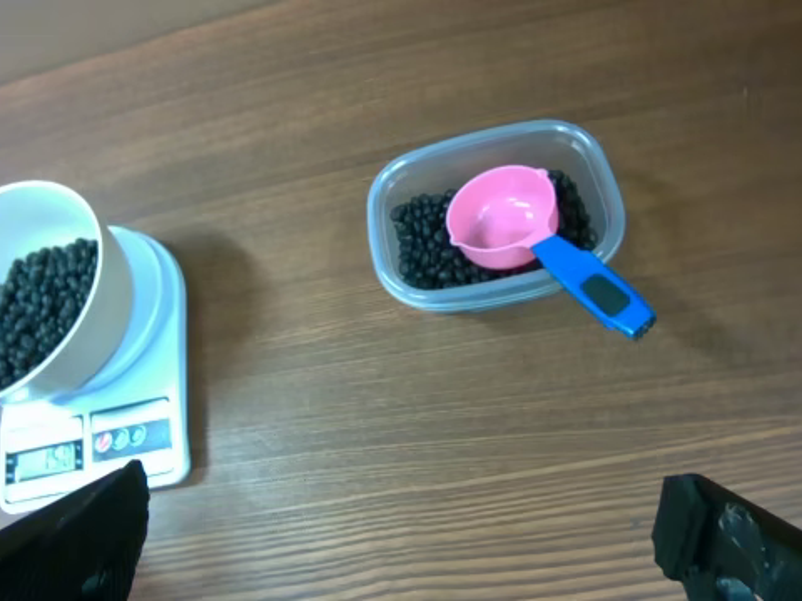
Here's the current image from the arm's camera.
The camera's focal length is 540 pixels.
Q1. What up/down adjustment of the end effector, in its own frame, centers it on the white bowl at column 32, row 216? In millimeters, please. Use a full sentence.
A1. In gripper coordinates, the vertical correction needed to align with the white bowl at column 32, row 216 is 43 millimeters down.

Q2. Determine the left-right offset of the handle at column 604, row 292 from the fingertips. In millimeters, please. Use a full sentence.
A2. To be in line with the handle at column 604, row 292, the fingertips should slide 104 millimeters to the right.

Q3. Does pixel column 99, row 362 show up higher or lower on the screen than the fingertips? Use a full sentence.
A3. In the photo, pixel column 99, row 362 appears higher than the fingertips.

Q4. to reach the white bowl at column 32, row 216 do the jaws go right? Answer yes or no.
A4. no

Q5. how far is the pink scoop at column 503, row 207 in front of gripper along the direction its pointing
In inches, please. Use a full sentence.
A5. Along the gripper's pointing direction, the pink scoop at column 503, row 207 lies ahead of the fingertips by 12.2 inches.

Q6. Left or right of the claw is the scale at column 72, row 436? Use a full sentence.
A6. To grasp the scale at column 72, row 436, the jaws have to slide left.

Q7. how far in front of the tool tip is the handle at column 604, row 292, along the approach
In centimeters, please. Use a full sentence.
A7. Looking down the gripper's axis, the fingertips are behind the handle at column 604, row 292 by 19.8 centimeters.

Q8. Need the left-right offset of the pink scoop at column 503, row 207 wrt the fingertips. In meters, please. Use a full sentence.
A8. Lining my fingers up with the pink scoop at column 503, row 207 takes a sideways move of 0.065 meters to the right.

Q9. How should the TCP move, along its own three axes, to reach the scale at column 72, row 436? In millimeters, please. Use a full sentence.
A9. The TCP reaches the scale at column 72, row 436 after a tool-frame translation of 257 millimeters to the left, 192 millimeters down and 253 millimeters forward.

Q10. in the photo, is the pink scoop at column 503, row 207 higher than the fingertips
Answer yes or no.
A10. Yes.

